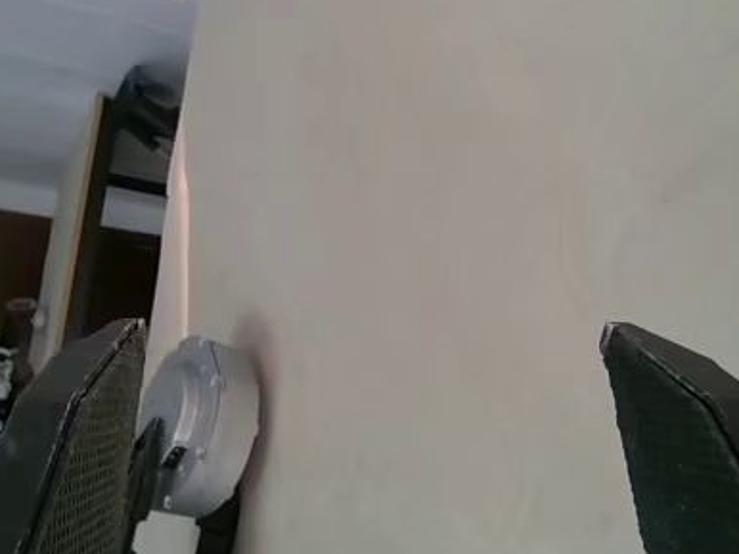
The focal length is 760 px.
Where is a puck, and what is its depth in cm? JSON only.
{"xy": [200, 424], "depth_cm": 41.5}
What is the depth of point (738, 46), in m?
0.194
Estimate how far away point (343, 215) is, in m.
0.396
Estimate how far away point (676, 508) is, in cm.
8.4
